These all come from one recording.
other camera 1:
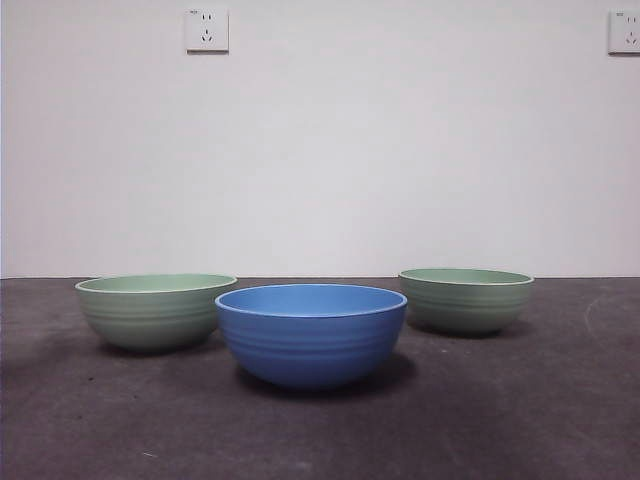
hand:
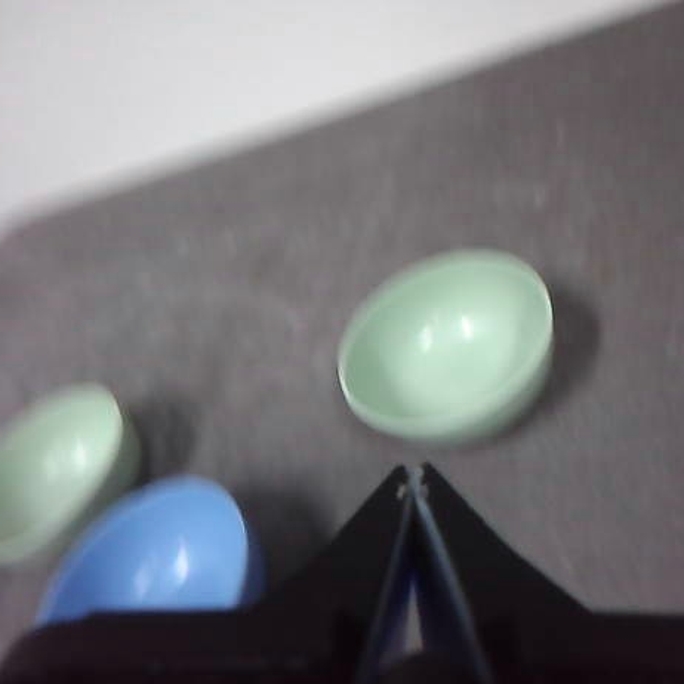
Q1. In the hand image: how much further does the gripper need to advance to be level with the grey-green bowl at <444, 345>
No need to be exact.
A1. roughly 296 mm

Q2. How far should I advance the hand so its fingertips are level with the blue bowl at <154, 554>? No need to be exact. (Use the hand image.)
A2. roughly 234 mm

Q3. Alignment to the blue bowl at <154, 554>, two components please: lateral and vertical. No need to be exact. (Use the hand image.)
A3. 163 mm left, 200 mm down

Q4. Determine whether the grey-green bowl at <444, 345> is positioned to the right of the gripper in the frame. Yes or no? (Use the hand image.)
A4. yes

